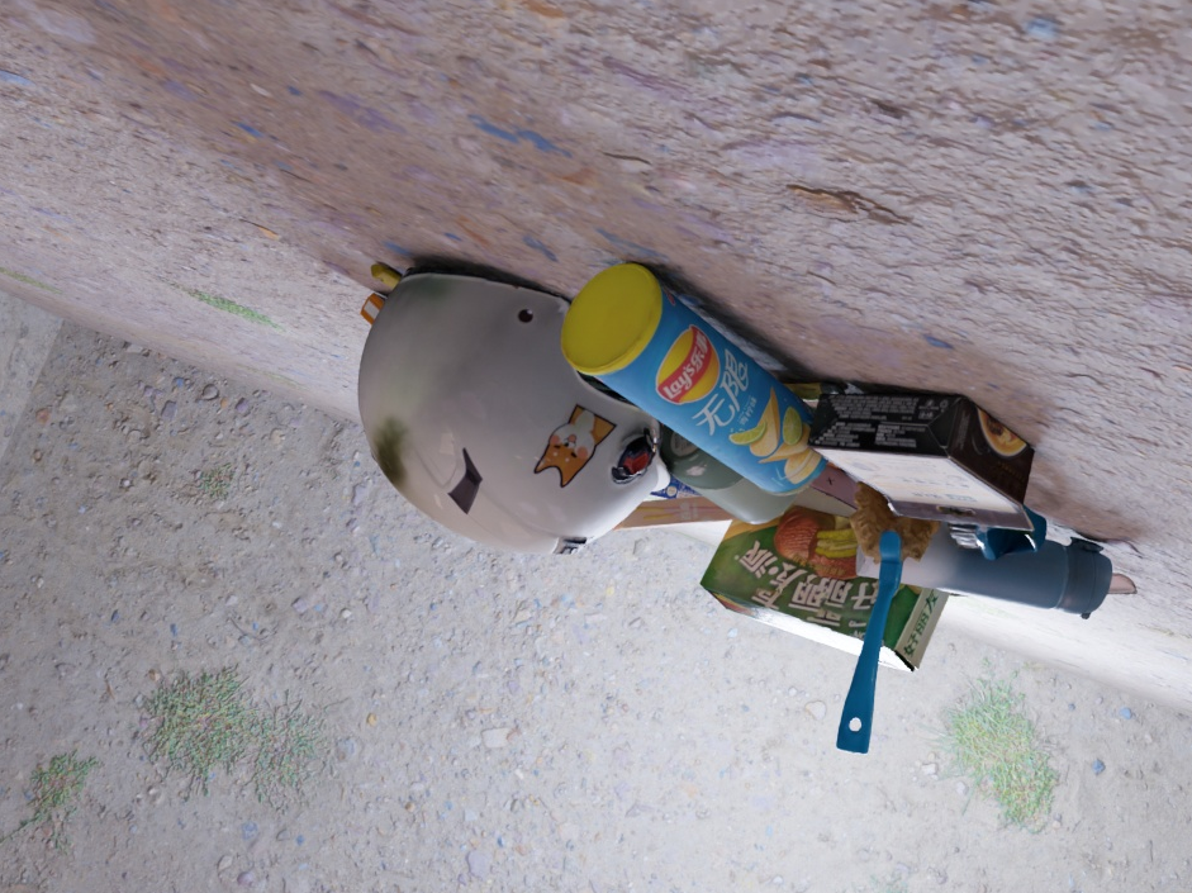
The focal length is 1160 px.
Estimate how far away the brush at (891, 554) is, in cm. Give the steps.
Opposite edges: (910, 517), (838, 748)
Actual size across the line of sight ≈ 19.5 cm
Size in the image = √((910 − 838)² + (748 − 517)²) = 242 px
Distance from the camera = focal length × actual size / size in the image = 1160 × 19.5 / 242 = 93.5 cm
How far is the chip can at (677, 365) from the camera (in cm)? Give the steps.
Opposite edges: (579, 290), (811, 484)
Actual size across the line of sight ≈ 19.4 cm
Size in the image = √((811 − 579)² + (484 − 290)²) = 302 px
Distance from the camera = focal length × actual size / size in the image = 1160 × 19.4 / 302 = 74.5 cm
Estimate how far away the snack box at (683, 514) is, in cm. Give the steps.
Opposite edges: (617, 526), (734, 517)
Actual size across the line of sight ≈ 11.4 cm
Size in the image = √((734 − 617)² + (526 − 517)²) = 117 px
Distance from the camera = focal length × actual size / size in the image = 1160 × 11.4 / 117 = 113.0 cm
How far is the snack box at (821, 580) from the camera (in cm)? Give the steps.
Opposite edges: (720, 540), (937, 624)
Actual size across the line of sight ≈ 22.9 cm
Size in the image = √((937 − 720)² + (624 − 540)²) = 233 px
Distance from the camera = focal length × actual size / size in the image = 1160 × 22.9 / 233 = 114.0 cm
